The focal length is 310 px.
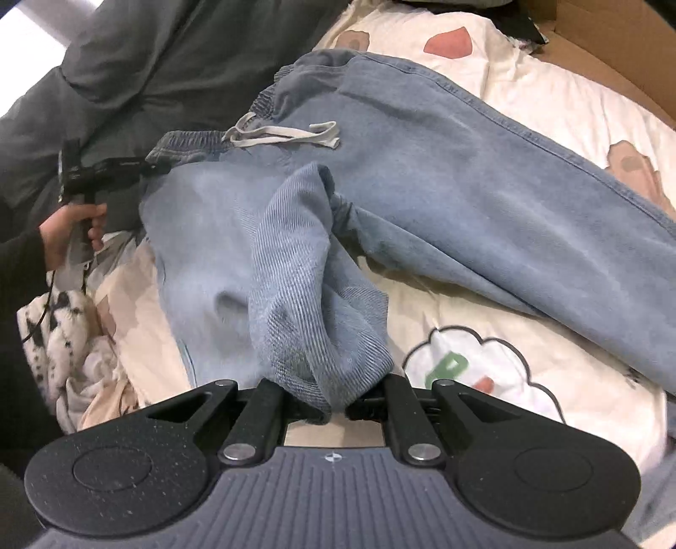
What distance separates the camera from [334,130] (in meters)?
0.334

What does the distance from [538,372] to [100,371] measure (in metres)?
0.622

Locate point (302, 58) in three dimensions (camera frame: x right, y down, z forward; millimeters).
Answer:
(-55, -354, 386)

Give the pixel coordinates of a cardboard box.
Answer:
(612, 50)

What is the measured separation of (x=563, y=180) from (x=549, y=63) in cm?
23.3

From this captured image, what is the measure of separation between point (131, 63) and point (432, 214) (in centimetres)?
51.4

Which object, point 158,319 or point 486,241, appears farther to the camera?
point 158,319

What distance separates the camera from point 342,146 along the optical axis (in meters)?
0.331

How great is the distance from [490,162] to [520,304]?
14.5 centimetres

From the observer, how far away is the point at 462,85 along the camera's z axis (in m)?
0.308

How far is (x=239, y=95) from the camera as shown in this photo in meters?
0.446

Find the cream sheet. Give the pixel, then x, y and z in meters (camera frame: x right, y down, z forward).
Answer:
(507, 359), at (0.145, 0.061, 0.235)

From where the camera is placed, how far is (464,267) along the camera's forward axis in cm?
25.0

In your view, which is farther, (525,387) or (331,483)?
(525,387)

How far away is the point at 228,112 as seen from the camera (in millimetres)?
459

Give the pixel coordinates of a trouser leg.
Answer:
(304, 295)

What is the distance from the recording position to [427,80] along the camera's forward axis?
0.307 meters

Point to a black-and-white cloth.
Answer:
(63,330)

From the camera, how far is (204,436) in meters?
0.059

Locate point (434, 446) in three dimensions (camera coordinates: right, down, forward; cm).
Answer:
(2.0, 3.2, 5.5)

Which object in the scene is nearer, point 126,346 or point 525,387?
point 525,387
